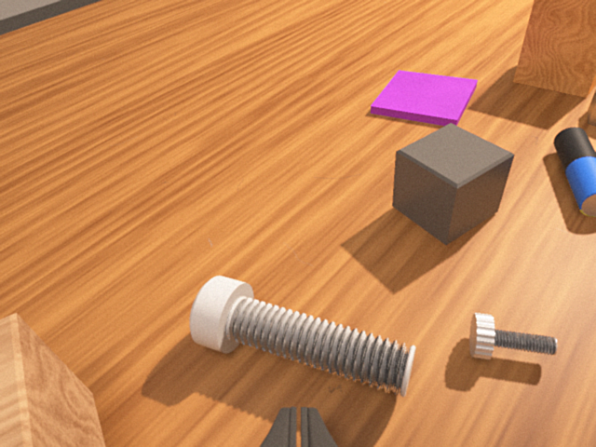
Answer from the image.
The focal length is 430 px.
Question: Depth reading at the battery seen at [578, 166]? Reply in plain English.
Answer: It's roughly 19.0 centimeters from the lens.

Question: How much distance separates the camera from the block seen at [450, 182]? Reply in plain English.
Answer: 16.1 centimeters or so.

Question: how far between the bolt seen at [294, 336] and pixel [499, 78]
Reply in plain English.
Answer: It comes to 23.6 centimeters.

Question: Where along the depth axis is the tile seen at [425, 98], counting from the camera? Reply in plain English.
Answer: About 26.2 centimeters.

